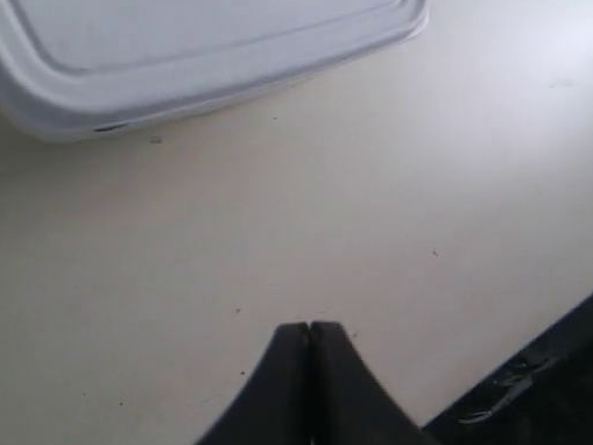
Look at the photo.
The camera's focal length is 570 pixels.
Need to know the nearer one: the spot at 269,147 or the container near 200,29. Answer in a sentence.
The container near 200,29 is nearer the lens.

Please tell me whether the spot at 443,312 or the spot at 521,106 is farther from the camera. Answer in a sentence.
That's the spot at 521,106.

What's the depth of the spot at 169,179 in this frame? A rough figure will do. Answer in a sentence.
It's 10 in away.

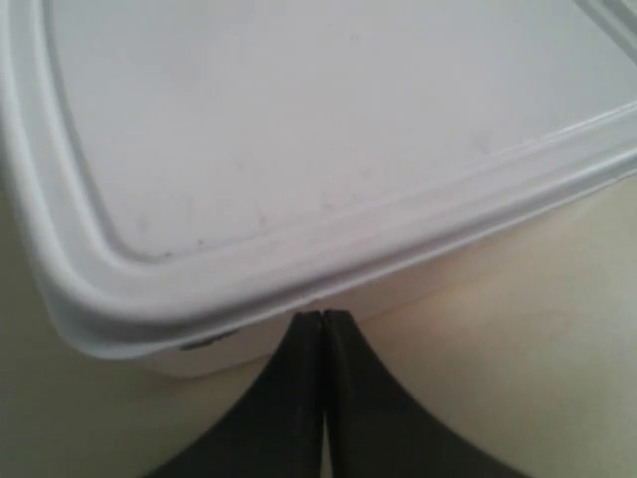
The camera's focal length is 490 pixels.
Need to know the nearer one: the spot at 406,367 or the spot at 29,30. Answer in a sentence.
The spot at 29,30 is nearer the lens.

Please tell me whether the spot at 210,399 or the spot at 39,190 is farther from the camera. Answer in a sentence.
That's the spot at 210,399.

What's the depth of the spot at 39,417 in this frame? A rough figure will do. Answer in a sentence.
It's 5 in away.

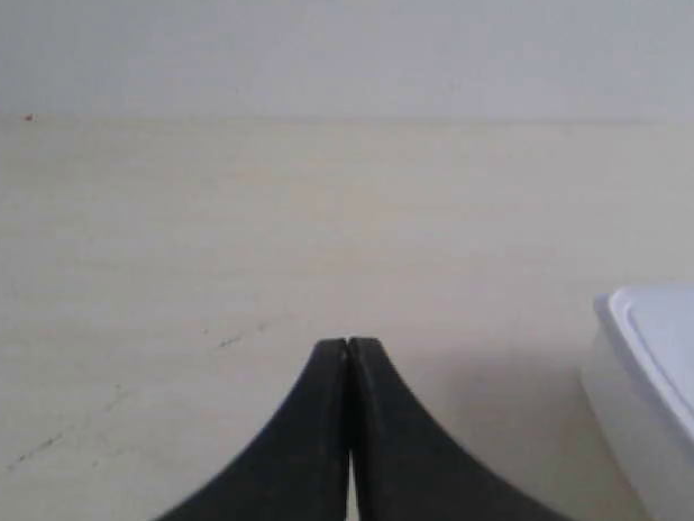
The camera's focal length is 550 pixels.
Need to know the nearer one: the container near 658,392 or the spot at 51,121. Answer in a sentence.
The container near 658,392 is nearer the lens.

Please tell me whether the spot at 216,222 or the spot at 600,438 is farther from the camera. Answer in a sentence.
That's the spot at 216,222.

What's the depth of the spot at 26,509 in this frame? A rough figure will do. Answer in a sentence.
It's 11 in away.

